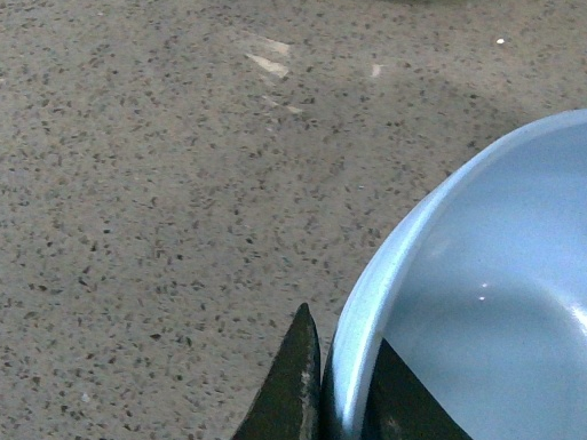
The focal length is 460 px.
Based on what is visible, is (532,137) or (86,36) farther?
(86,36)

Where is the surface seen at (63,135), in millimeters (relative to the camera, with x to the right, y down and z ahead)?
(-91, -33, 178)

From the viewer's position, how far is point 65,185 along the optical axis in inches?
6.71

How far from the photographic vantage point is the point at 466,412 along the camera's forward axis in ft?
0.410

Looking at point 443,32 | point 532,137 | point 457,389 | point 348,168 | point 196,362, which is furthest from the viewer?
point 443,32

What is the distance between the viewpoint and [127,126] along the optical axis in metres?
0.179

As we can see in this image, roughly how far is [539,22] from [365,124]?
0.091 m

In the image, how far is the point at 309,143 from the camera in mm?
176

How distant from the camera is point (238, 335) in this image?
0.499 ft

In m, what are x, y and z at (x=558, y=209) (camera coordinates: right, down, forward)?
(0.070, -0.003, 0.122)

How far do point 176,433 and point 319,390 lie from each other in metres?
0.087

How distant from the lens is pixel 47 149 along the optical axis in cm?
17.6

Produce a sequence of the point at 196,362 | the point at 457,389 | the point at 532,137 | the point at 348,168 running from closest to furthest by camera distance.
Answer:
the point at 532,137
the point at 457,389
the point at 196,362
the point at 348,168

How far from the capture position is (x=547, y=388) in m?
0.129

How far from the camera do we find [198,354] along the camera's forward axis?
0.492 ft

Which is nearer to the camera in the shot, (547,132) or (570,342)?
(547,132)

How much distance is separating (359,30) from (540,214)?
11.3 centimetres

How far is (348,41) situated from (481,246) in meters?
0.110

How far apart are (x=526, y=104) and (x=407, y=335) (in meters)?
0.115

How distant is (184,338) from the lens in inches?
5.96

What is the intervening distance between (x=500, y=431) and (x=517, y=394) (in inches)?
0.44

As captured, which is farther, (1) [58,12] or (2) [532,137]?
(1) [58,12]

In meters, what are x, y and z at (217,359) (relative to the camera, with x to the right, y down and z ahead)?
(-0.025, 0.046, 0.149)
